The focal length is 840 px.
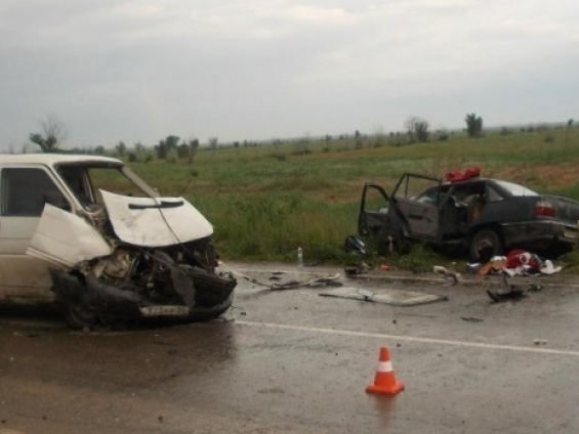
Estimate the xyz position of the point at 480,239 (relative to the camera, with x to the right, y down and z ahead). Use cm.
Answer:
(310, 36, 1391)

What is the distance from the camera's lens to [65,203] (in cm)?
897

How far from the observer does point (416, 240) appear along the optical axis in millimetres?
14690

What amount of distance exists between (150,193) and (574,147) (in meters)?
45.5

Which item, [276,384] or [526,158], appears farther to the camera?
[526,158]

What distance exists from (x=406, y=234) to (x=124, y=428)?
960 cm

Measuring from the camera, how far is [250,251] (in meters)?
16.4

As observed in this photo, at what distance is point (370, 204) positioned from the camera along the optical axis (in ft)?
71.7

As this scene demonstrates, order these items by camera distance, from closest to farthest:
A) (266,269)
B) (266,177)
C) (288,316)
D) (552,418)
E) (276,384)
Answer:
(552,418), (276,384), (288,316), (266,269), (266,177)

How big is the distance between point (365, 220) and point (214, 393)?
9299 mm

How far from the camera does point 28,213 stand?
9.15 m

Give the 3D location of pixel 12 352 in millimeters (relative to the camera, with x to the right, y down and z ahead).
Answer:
(-2722, 1338, 8132)

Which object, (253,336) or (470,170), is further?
(470,170)

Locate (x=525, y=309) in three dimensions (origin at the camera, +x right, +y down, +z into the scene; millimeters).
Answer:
(2698, 1064, 9829)

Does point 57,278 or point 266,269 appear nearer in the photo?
point 57,278

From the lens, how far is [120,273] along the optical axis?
8644mm

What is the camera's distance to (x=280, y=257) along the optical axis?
15.6 metres

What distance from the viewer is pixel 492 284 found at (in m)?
11.8

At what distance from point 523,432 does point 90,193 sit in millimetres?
6485

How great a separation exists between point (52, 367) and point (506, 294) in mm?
5695

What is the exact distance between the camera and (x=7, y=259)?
9087mm

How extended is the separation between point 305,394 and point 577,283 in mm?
6716

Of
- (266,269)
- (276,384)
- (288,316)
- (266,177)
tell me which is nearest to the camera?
(276,384)
